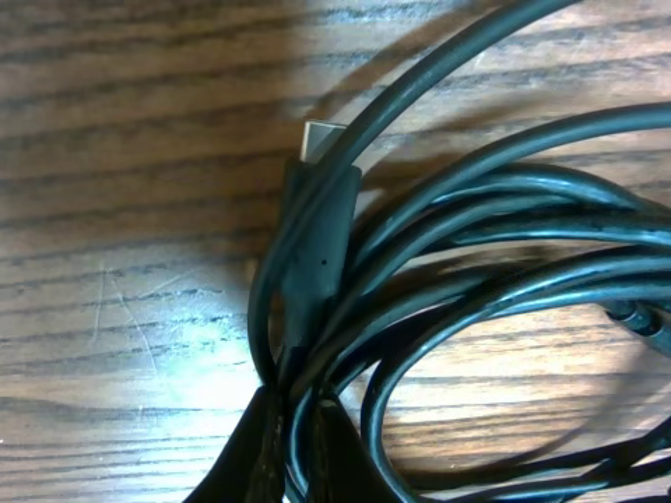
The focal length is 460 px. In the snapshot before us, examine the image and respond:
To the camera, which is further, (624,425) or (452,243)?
(624,425)

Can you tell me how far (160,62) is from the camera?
7.4 centimetres

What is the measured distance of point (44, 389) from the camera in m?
0.10

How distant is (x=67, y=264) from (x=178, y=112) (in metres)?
0.04

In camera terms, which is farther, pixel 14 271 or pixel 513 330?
pixel 513 330

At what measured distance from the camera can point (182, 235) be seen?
3.50 inches

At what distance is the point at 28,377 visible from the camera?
9.8 centimetres

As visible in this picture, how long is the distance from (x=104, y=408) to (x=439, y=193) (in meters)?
0.09

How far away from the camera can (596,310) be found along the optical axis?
11.7 centimetres

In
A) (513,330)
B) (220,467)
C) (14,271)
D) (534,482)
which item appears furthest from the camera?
(534,482)

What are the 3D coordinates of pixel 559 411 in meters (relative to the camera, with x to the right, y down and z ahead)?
(0.064, 0.046, 0.133)

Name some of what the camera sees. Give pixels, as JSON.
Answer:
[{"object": "close-up cables", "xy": [513, 280]}]

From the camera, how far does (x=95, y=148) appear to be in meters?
0.08

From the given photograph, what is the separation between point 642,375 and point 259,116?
0.12m

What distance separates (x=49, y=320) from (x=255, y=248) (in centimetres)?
4.7

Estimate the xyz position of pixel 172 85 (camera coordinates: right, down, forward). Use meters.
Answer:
(-0.028, -0.029, 0.076)

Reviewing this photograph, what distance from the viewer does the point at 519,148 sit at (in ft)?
0.28

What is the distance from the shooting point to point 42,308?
0.09 m
